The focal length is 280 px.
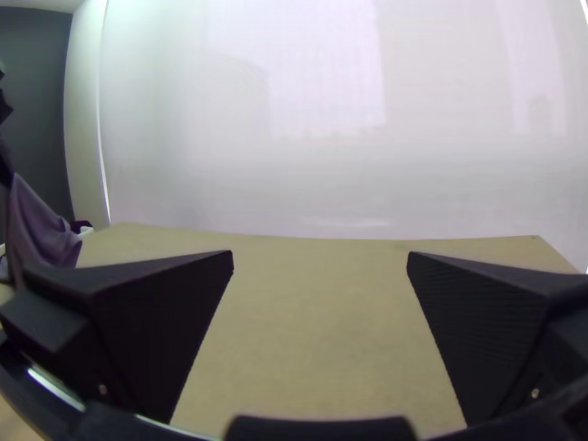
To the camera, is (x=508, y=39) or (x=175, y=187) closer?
(x=508, y=39)

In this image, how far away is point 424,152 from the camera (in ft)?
1.913

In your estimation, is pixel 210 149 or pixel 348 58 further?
pixel 210 149

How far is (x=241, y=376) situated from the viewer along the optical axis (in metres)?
0.246

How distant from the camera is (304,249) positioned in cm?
55.7

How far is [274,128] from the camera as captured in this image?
0.704 meters

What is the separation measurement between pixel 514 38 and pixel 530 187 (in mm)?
374

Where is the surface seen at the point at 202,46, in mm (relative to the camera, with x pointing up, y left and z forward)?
(524, 298, 713)

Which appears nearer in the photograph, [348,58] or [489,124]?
[489,124]

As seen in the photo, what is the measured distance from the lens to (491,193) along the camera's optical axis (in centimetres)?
54.5

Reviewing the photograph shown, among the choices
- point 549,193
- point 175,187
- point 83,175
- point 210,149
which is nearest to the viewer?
point 549,193

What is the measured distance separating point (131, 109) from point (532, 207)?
4.445 ft

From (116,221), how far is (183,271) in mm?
1317

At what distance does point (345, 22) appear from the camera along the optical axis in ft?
1.815

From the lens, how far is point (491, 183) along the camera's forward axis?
539mm

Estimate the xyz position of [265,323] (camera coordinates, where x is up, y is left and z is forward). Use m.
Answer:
(-0.129, 0.037, 0.332)

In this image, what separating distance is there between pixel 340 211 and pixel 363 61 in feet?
1.232

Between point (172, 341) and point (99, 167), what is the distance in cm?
138.4

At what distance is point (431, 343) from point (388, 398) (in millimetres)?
87

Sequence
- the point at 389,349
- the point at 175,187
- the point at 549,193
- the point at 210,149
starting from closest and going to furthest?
1. the point at 389,349
2. the point at 549,193
3. the point at 210,149
4. the point at 175,187

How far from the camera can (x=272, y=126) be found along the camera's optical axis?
0.704 metres

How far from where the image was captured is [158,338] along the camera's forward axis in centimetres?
6.4

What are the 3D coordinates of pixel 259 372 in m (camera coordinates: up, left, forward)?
(-0.153, 0.038, 0.251)
